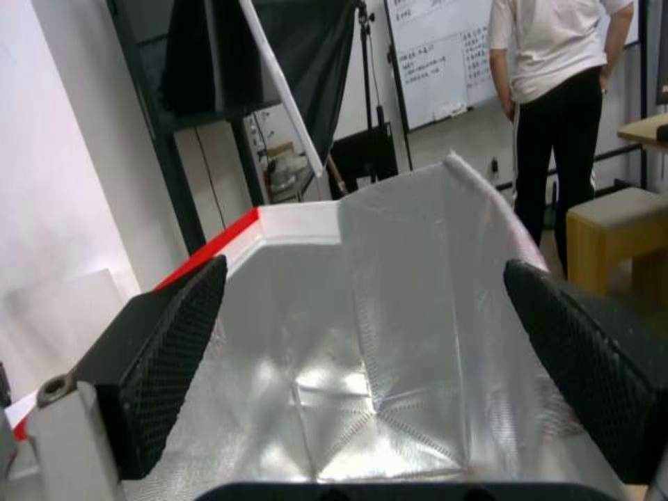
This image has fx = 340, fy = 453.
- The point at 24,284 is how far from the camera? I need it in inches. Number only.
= 31.1
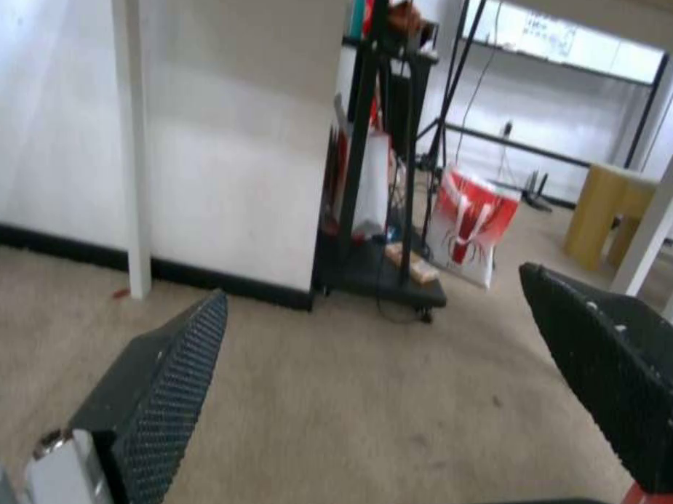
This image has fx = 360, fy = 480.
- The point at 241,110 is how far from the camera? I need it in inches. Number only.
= 32.2
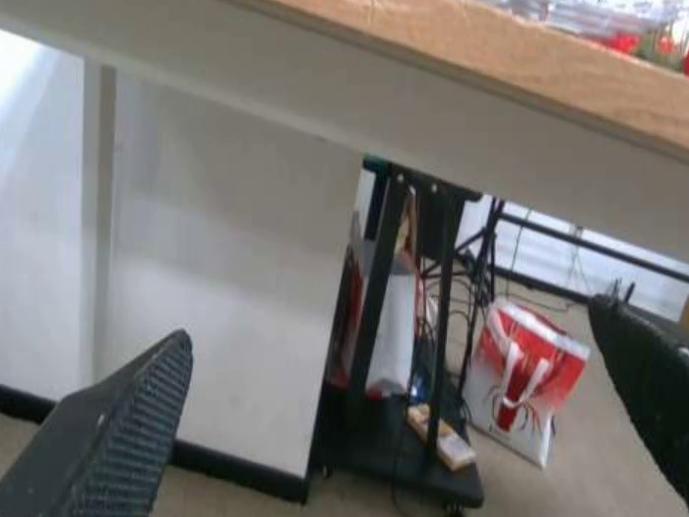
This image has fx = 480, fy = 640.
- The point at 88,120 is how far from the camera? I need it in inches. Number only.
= 28.8
